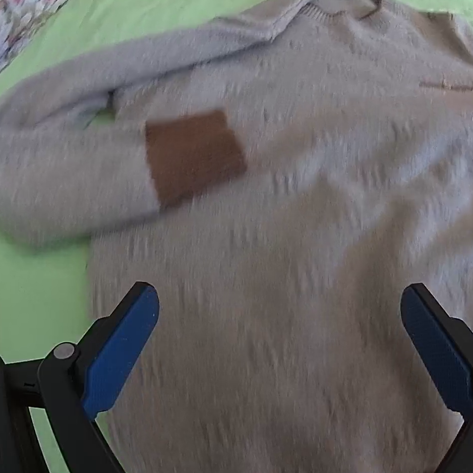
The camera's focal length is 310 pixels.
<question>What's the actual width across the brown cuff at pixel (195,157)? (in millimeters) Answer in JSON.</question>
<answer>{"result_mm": 60}</answer>
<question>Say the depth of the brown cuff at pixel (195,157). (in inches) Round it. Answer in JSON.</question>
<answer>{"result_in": 8}</answer>
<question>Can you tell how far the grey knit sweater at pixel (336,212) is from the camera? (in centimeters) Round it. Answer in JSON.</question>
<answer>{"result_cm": 19}</answer>
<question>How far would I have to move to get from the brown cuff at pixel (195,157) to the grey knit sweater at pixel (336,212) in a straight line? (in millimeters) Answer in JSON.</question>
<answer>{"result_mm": 96}</answer>
